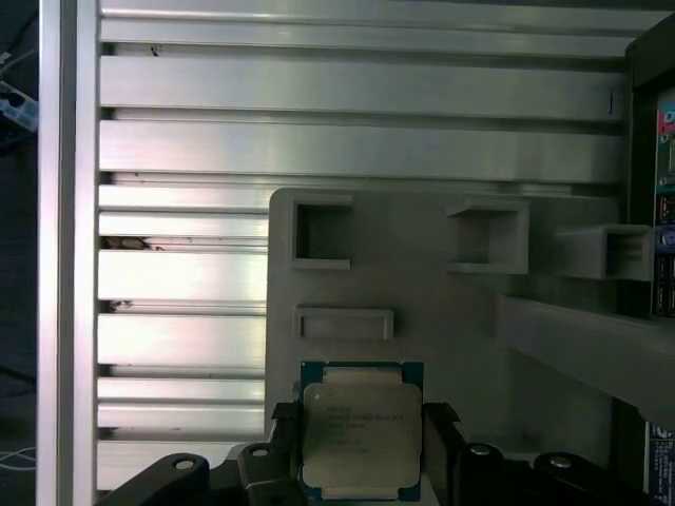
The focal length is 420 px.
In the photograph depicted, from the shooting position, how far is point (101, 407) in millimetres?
257

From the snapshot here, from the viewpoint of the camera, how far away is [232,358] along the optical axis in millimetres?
258

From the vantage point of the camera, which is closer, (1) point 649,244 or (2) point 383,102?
(1) point 649,244

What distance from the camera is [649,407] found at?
128 mm

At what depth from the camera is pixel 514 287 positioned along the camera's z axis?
256mm

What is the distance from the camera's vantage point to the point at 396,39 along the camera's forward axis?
0.848 ft

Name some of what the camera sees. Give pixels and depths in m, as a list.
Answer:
- grey fixture tray (444, 316): 0.255 m
- cpu (361, 442): 0.143 m

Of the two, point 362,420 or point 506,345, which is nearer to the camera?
point 362,420

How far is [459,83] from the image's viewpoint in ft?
0.852

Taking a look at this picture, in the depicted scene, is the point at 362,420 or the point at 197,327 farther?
the point at 197,327

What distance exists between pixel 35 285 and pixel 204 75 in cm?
107.4

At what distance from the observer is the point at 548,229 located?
0.256 metres

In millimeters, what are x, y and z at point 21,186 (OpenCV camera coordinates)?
(-803, -183, 1048)

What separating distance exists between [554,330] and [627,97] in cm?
16.5

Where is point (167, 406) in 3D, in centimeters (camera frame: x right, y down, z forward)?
(-10.7, 9.3, 25.9)

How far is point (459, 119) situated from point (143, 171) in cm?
19.9

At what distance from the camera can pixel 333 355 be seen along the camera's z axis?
251 millimetres

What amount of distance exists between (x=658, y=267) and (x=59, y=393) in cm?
36.9
